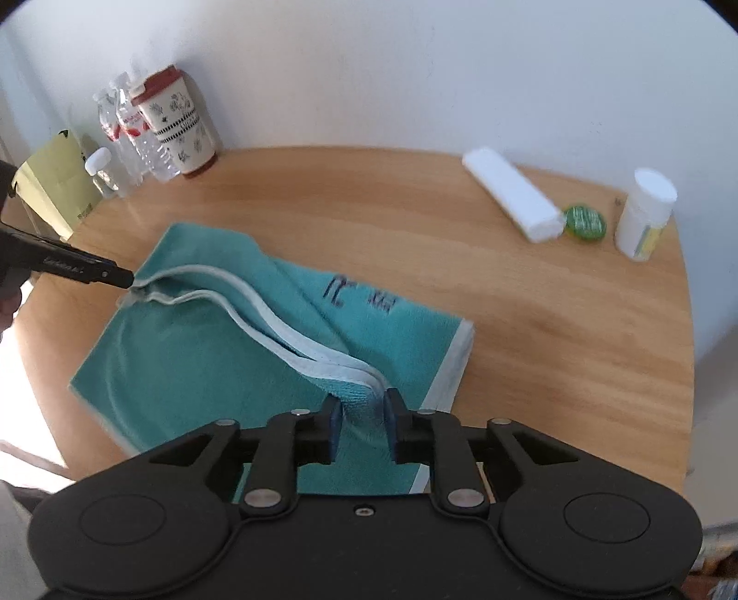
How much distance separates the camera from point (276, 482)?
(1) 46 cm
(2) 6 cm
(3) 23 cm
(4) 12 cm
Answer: (2) 6 cm
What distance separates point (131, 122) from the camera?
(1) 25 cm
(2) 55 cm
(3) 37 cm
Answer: (3) 37 cm
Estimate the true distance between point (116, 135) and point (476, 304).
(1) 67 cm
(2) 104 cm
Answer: (1) 67 cm
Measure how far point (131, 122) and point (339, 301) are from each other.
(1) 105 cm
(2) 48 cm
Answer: (2) 48 cm
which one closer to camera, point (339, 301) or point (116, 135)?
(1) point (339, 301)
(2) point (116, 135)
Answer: (1) point (339, 301)
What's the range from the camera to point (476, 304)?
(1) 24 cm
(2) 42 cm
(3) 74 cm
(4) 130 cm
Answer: (1) 24 cm
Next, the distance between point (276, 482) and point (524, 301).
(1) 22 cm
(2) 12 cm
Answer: (1) 22 cm
